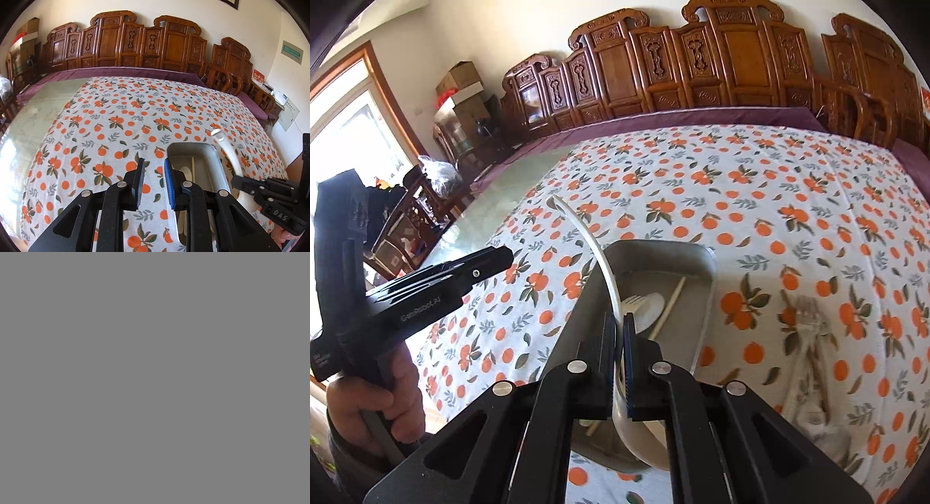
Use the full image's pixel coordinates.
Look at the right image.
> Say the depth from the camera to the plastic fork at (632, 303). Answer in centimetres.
Roughly 25.1 cm.
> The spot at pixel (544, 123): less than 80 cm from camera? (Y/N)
N
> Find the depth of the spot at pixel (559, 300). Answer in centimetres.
The depth is 30.6 cm.
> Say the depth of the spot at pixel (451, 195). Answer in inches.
I'd say 54.7 in.
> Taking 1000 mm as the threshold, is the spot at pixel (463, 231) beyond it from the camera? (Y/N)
N
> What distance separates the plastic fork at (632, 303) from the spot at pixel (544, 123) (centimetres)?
Close to 167.5 cm.
